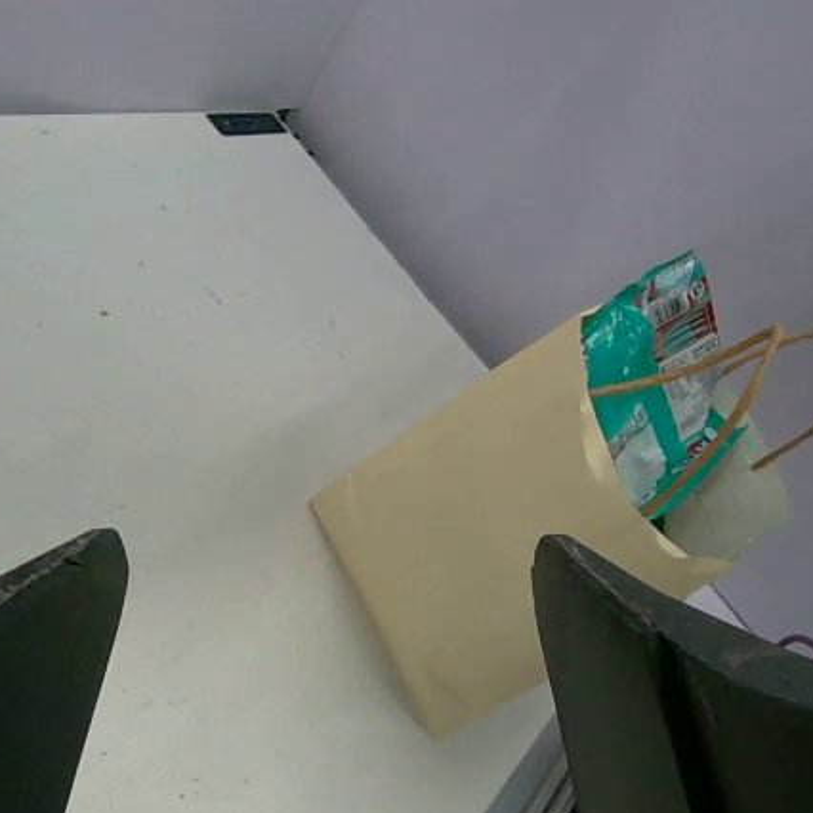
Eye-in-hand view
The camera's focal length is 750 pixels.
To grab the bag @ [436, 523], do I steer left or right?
Right, no doubt.
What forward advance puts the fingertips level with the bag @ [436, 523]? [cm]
20.4 centimetres in the pointing direction.
